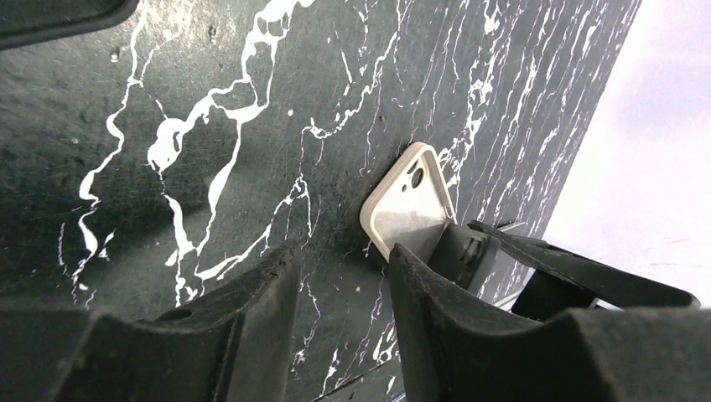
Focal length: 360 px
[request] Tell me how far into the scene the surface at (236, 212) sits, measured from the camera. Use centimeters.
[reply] Roughly 16.8 cm.
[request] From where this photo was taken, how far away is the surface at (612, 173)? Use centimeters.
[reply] Its depth is about 67.6 cm.
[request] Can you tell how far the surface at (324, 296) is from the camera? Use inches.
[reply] I'd estimate 9.6 in.
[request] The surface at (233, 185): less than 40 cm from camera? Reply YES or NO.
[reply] YES
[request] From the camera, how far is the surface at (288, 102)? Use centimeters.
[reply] About 16.8 cm from the camera.
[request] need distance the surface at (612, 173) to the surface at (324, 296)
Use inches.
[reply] Approximately 26.9 in.
